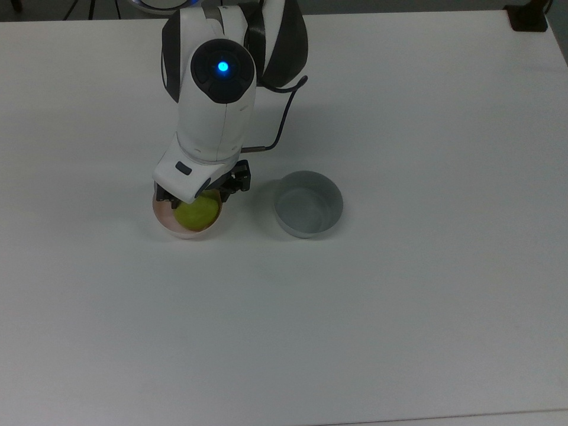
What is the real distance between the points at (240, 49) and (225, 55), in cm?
1.9
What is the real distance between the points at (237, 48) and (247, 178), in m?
0.270
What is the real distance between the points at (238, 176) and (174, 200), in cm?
11.0
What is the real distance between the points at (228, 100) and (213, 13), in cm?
13.4
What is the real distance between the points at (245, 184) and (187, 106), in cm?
26.4
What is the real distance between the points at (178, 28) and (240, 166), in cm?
24.5
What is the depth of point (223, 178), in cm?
73.8
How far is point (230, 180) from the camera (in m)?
0.840
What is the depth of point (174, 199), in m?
0.828
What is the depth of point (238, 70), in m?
0.555
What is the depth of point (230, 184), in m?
0.838
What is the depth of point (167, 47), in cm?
61.8
